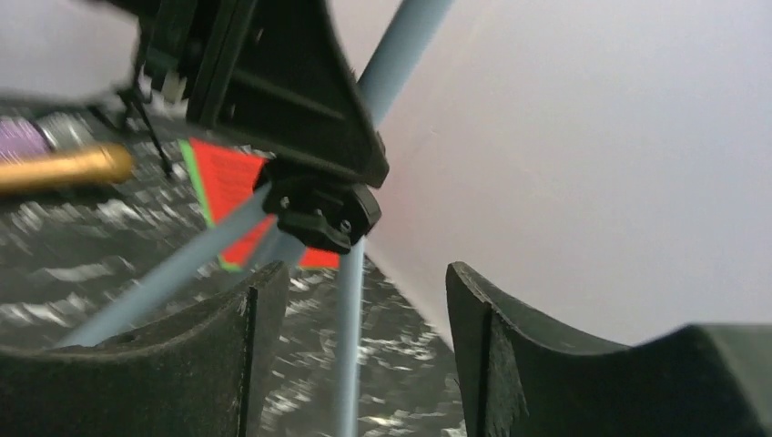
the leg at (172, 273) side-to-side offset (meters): 0.092 to the left
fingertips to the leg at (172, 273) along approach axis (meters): 0.018
